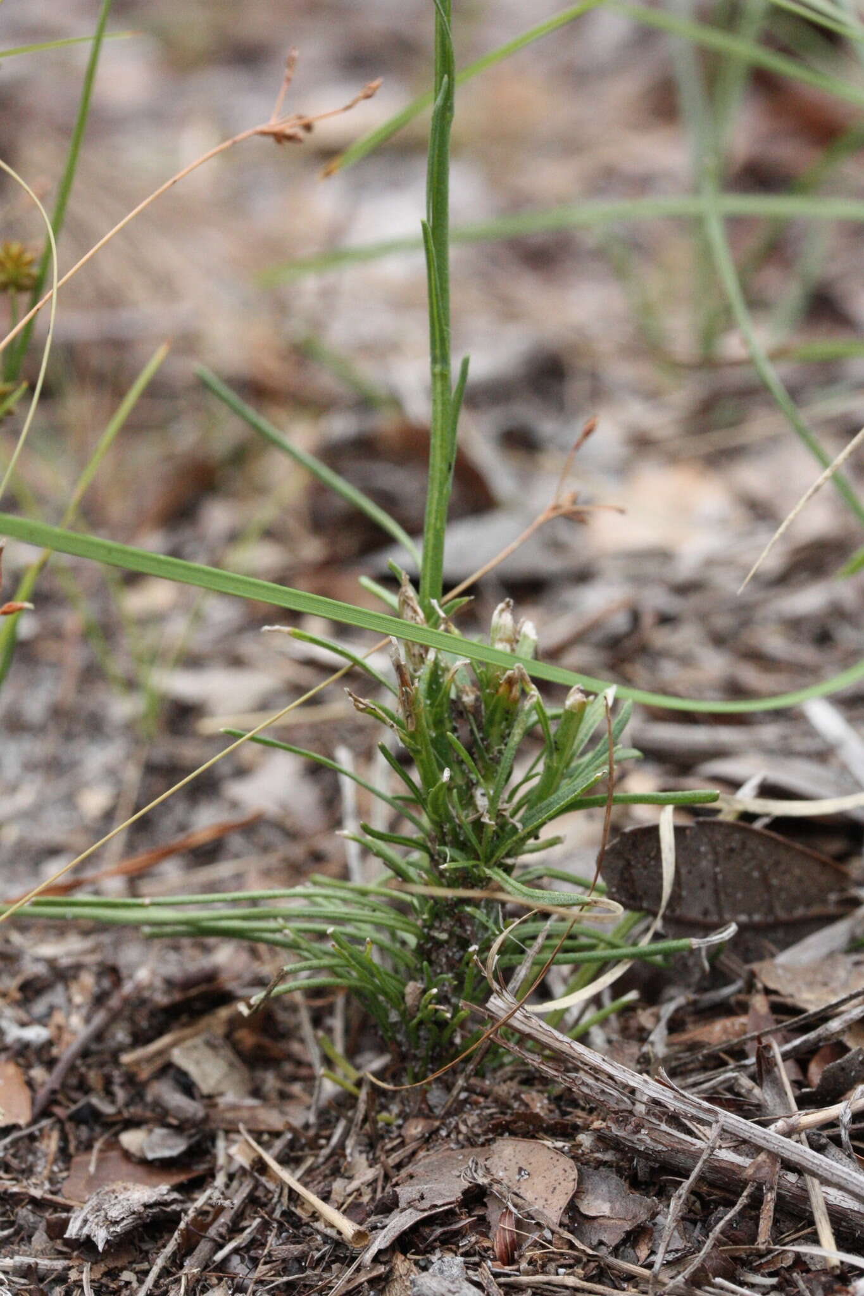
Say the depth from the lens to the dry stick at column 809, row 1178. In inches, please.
8.6 inches from the camera.

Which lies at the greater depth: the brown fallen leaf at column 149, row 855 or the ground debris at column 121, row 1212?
The brown fallen leaf lies farther out.

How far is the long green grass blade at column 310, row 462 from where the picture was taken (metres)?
Somewhere near 0.260 metres.

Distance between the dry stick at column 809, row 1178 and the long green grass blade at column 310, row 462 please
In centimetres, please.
Somewhere around 15.1 centimetres.

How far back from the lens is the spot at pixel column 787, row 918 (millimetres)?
The spot at pixel column 787, row 918 sits about 279 millimetres away.

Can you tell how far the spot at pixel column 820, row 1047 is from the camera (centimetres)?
The depth is 25.1 centimetres.

